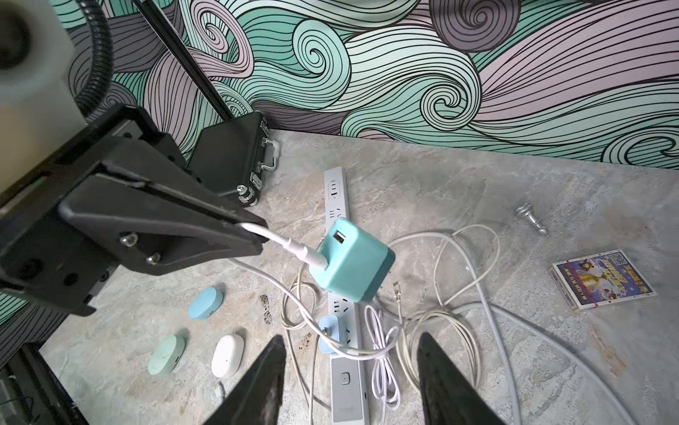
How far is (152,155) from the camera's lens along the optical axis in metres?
0.125

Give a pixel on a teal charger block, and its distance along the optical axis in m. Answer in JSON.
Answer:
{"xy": [352, 261], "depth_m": 0.143}

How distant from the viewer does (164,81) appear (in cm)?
65.6

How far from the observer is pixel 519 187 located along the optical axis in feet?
1.437

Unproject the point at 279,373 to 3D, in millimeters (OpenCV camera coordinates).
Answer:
(-25, 57, 89)

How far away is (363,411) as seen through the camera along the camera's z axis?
299 millimetres

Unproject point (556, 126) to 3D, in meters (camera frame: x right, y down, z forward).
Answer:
(0.377, -0.139, 0.427)

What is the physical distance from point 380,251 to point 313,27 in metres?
0.511

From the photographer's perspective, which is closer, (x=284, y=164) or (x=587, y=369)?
(x=587, y=369)

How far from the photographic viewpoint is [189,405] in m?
0.386

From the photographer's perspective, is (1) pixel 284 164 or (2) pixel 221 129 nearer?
(1) pixel 284 164

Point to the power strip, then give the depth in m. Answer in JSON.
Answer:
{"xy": [345, 386], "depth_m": 0.317}

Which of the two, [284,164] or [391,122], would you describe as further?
[284,164]

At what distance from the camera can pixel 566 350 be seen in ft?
0.953

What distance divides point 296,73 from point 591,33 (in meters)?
0.536

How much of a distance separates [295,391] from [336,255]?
1.053 feet

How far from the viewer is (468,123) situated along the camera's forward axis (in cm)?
49.5

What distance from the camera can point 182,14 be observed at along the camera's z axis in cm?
60.2

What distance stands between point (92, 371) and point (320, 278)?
0.630m
